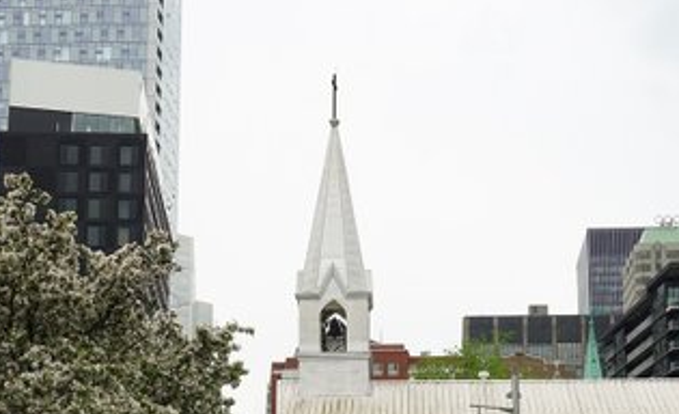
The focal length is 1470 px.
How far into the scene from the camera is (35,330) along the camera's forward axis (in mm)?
31830

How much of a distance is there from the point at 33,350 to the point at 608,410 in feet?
118

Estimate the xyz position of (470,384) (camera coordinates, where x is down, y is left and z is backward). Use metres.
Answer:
(7.67, -5.67, -63.34)

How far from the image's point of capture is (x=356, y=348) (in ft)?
203

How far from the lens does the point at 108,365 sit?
30521 mm

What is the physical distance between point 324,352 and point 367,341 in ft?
6.16

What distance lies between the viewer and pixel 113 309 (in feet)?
111

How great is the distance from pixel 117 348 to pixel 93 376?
167 inches

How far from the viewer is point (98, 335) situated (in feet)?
111

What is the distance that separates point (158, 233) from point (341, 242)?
27.4 metres

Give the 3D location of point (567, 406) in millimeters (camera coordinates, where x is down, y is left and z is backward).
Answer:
(8220, -9421, -60607)

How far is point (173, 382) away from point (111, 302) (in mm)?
2427

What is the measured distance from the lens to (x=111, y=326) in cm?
3408

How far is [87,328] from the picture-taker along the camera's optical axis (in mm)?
33378

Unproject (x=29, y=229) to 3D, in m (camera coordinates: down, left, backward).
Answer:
(0.49, 6.77, -32.01)

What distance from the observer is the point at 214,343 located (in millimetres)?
35597

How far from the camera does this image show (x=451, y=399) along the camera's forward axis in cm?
6114

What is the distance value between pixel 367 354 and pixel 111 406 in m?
34.0
